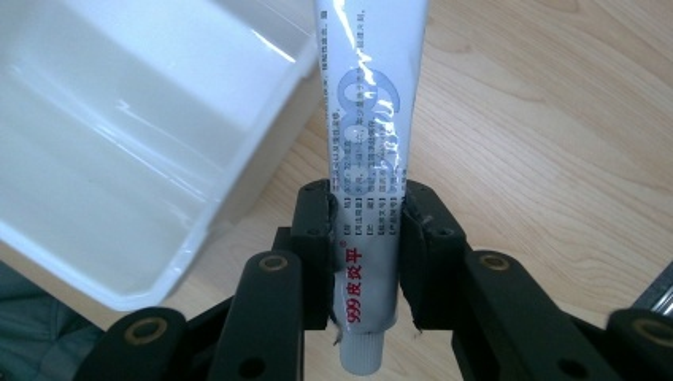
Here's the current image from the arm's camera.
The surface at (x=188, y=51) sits 25.4 centimetres from the camera.
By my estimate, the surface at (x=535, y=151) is 24.8 centimetres from the camera.
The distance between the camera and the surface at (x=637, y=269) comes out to 25.4 centimetres.
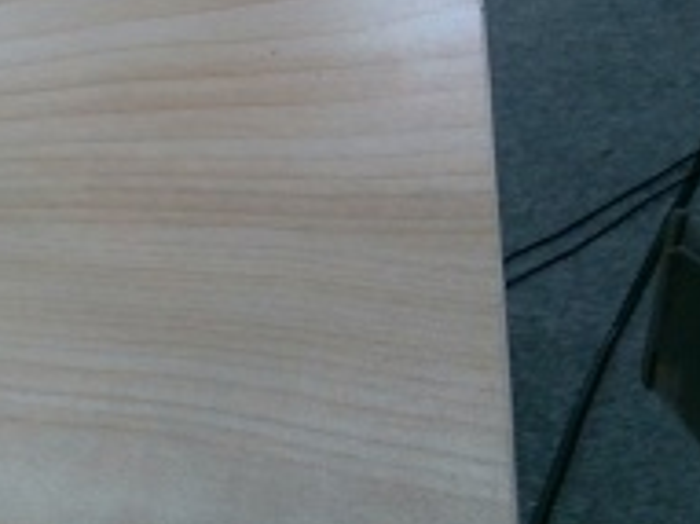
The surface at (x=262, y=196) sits 14.9 centimetres from the camera.
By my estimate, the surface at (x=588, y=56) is 114.4 centimetres from the camera.
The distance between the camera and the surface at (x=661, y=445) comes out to 83.0 centimetres.
